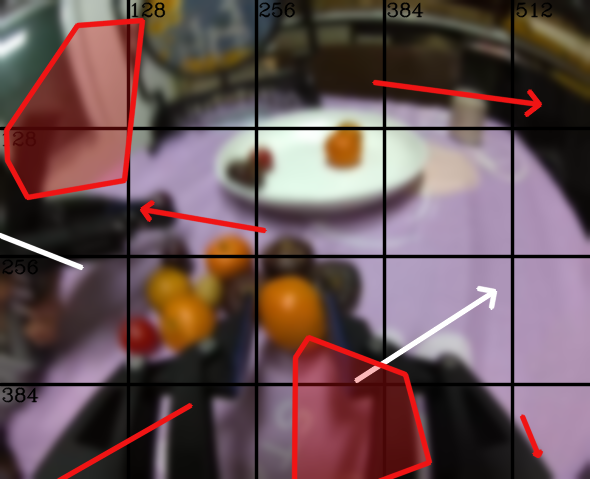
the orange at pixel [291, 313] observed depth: 112 millimeters
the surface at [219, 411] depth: 120 millimeters
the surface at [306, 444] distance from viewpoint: 102 millimeters
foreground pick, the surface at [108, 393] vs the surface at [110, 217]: The surface at [108, 393]
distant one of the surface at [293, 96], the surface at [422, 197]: The surface at [293, 96]
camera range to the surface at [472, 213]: 203 millimeters
